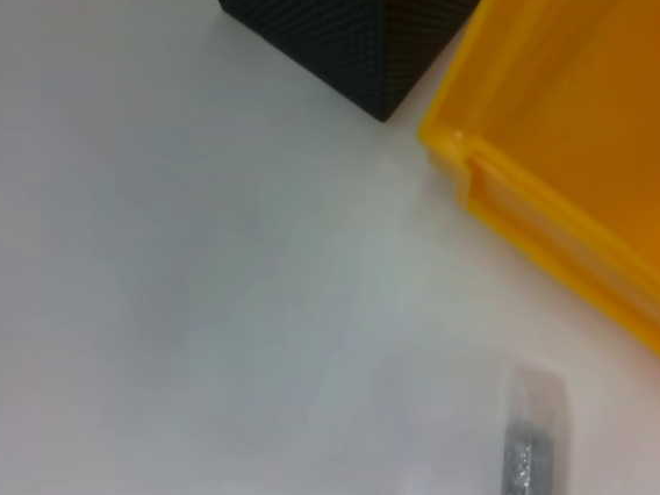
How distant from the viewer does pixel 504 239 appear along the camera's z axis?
22.7 cm

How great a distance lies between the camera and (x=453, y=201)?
0.757 ft

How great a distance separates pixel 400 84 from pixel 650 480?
0.142 m

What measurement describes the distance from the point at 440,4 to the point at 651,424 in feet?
0.463

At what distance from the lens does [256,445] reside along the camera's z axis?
0.728 feet

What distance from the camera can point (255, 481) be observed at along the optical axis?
0.722 ft

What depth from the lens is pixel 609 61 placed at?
9.18 inches

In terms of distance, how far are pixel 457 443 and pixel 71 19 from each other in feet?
0.643

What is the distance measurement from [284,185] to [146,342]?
6.8 centimetres

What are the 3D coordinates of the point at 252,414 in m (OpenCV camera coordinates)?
(-0.024, 0.053, 0.224)

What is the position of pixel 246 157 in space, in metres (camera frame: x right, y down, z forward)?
(-0.028, -0.031, 0.239)

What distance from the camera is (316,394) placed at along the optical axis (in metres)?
0.223

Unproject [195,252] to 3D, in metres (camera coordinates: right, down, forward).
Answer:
(-0.044, 0.002, 0.234)

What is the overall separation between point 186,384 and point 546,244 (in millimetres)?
121

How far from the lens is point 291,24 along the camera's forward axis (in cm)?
21.6

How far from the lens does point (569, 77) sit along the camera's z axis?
0.233 metres

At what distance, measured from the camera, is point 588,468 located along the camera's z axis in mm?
213

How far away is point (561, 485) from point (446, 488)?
0.113 feet

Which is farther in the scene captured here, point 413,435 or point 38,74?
point 38,74
